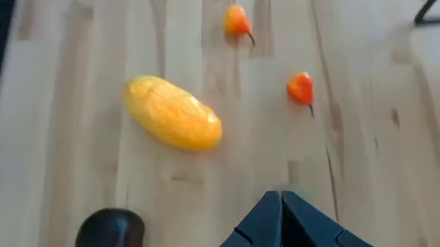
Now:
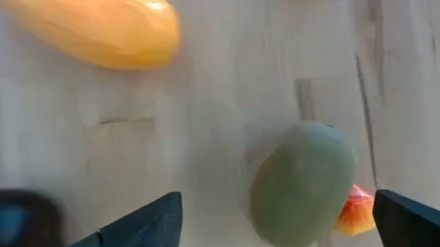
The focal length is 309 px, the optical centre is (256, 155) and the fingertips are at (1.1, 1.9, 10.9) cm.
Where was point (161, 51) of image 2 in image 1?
[211, 142]
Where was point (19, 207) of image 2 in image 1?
[126, 219]
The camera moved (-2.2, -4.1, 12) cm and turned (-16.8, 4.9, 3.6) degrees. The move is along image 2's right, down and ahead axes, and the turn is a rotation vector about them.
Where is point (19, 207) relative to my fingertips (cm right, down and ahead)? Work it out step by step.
Same point in image 1: (126, 219)
Lens distortion: small
Without the rotation = (126, 219) rotated by (16.8, -4.9, -3.6) degrees = (98, 137)
Shift in x = 98 − 19 = 79 px
Pixels from centre = 98 − 256 = -158 px
Depth = (focal length × move right − pixels from centre × move ahead) / shift = (309 × (-2.2) − (-158) × 12) / 79 = (-679.8 − (-1896)) / 79 = 1216.2 / 79 = 15.4 cm
Right of the camera ≈ -12.0 cm
Down from the camera ≈ 2.6 cm
Offset = (right, down, depth) − fingertips = (-12.0, 2.6, 15.4) − (1.1, 1.9, 10.9) = (-13.1, 0.7, 4.5) cm
If I closed now, would that point be between the fingertips? no
